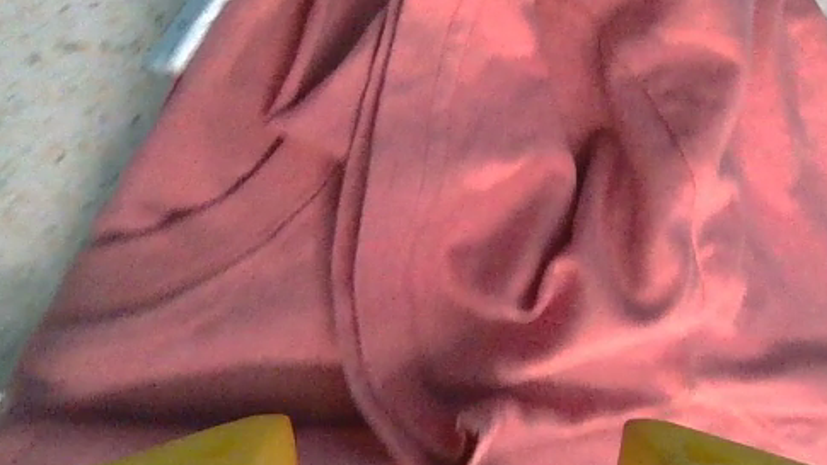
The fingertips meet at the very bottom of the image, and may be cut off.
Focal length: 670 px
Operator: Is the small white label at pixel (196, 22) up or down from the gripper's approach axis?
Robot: Up.
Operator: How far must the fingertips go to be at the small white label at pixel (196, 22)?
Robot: 11.7cm.
